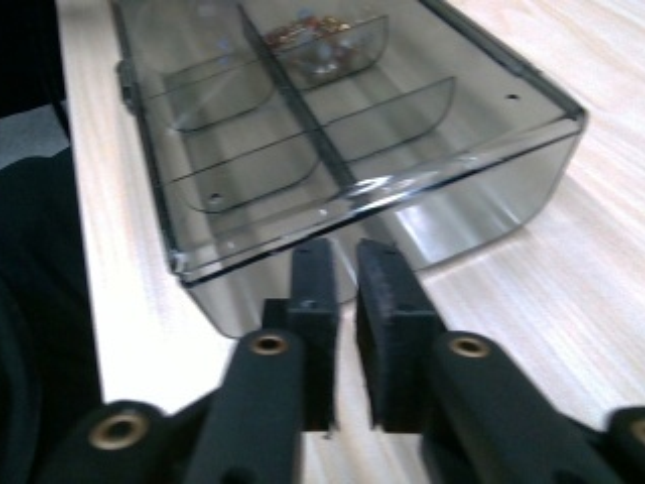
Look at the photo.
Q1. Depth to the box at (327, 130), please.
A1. Roughly 208 millimetres

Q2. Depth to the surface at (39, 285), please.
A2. Roughly 254 millimetres

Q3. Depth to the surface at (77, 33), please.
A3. Roughly 299 millimetres

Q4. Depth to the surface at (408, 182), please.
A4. Roughly 124 millimetres

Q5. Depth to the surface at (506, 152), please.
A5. Roughly 125 millimetres

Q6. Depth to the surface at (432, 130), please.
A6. Roughly 200 millimetres

